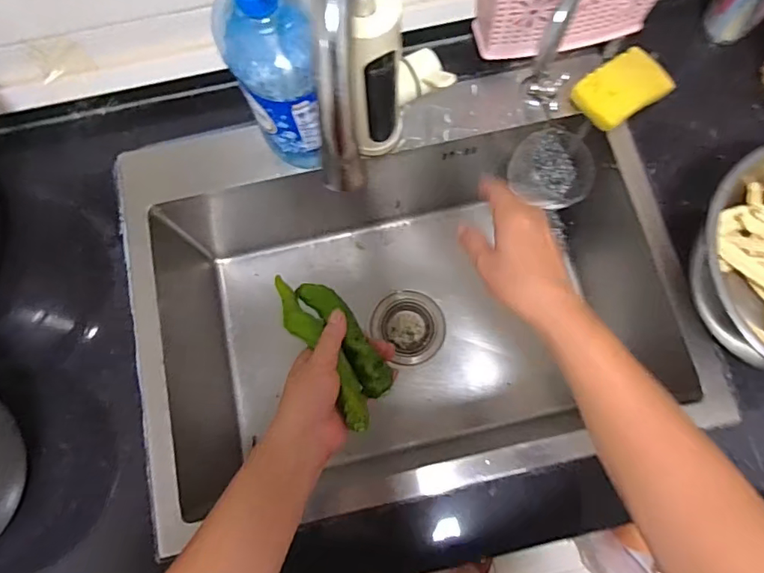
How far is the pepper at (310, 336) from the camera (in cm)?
48.5
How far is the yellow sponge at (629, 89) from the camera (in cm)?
61.9
